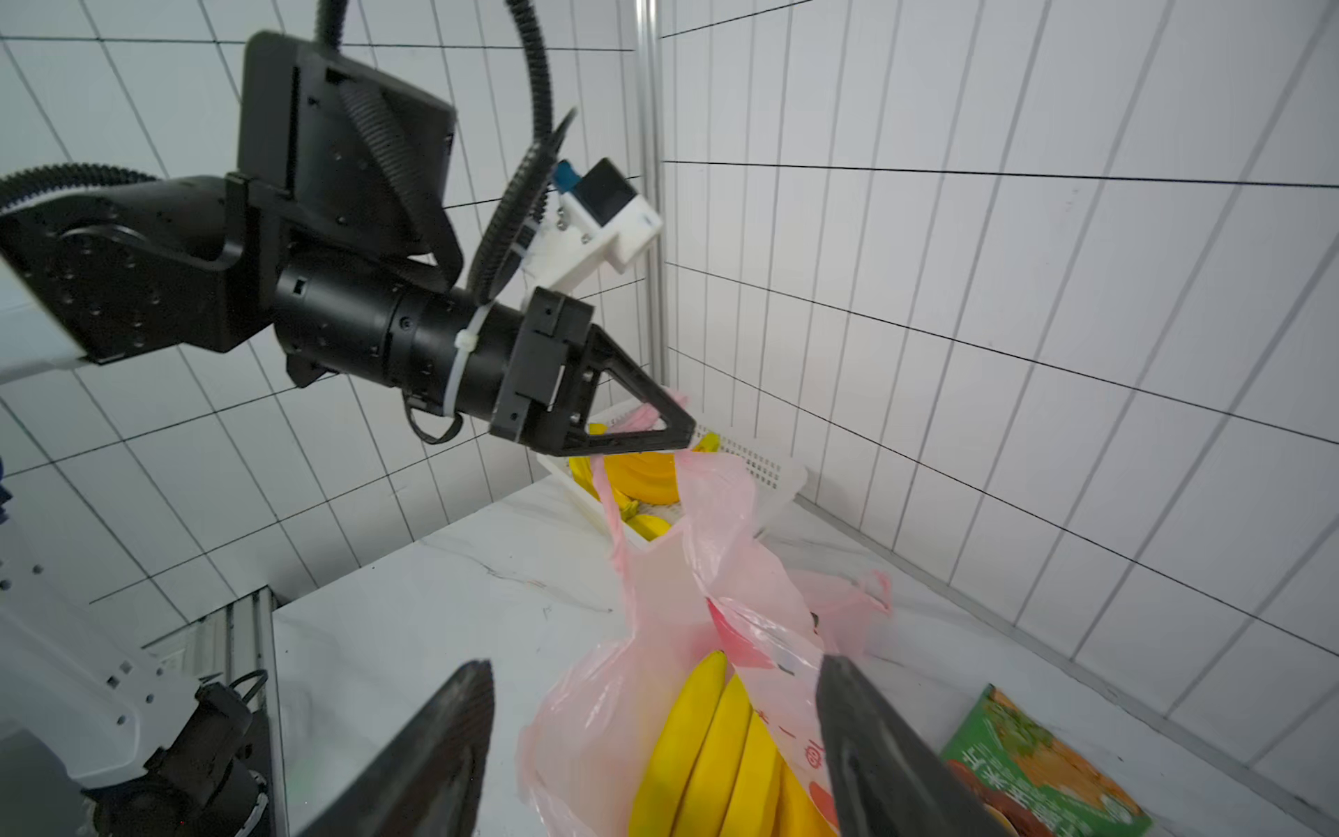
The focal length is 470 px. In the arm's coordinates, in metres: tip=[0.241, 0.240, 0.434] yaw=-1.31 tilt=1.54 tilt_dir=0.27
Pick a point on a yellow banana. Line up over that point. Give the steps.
Yellow banana: at (694, 707)
Going straight down, the gripper lands: below the image
Gap right in the image ≈ 0.030 m
Gap up in the image ≈ 0.193 m
Image right, in the arm's axes = (cos(yaw), sin(yaw)) = (cos(-1.31), sin(-1.31)) = (0.258, -0.966)
Image up, in the arm's axes = (-sin(yaw), cos(yaw)) = (0.966, 0.258)
Move = gap right × image right + gap up × image up = 0.030 × (0.258, -0.966) + 0.193 × (0.966, 0.258) = (0.194, 0.021) m
Goal = tip + move = (0.241, 0.240) + (0.194, 0.021) = (0.435, 0.261) m
Distance to move = √(0.194² + 0.021²) = 0.195 m
Lined up before the move (within 0.02 m)? 0.195 ≥ 0.02, so no
